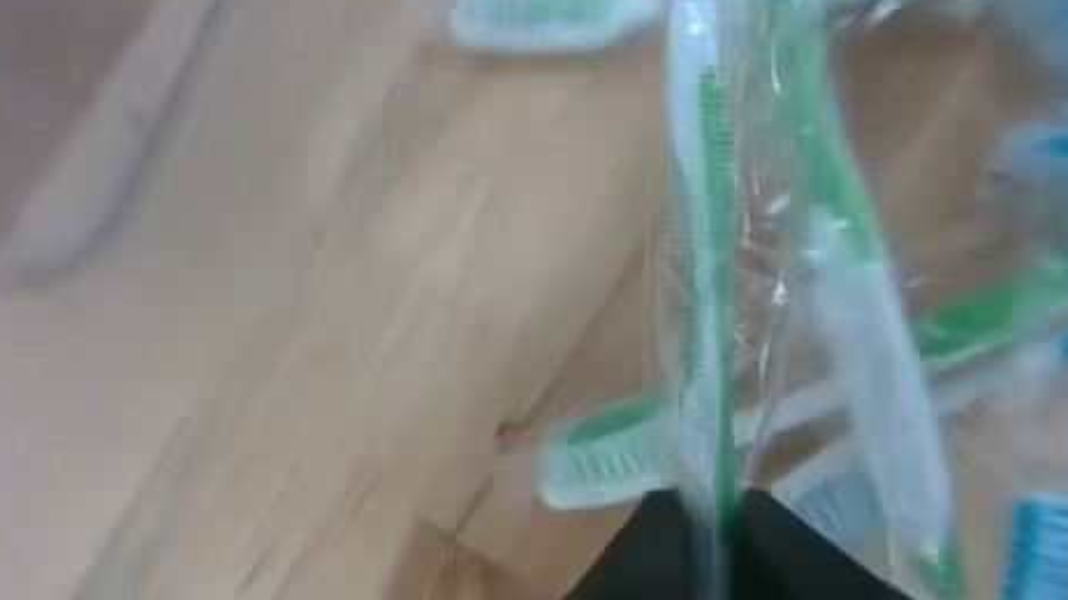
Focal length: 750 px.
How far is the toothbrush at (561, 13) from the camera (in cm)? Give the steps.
Real size ≈ 3.9 cm
Endpoints: (452, 13), (661, 13)
Size in pixels = 661 - 452 = 209 px
Distance from the camera = focal length * real size / size in pixels = 750 * 3.9 / 209 = 14.0 cm
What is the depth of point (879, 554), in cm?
14.8
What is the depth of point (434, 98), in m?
0.140
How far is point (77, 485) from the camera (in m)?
0.141
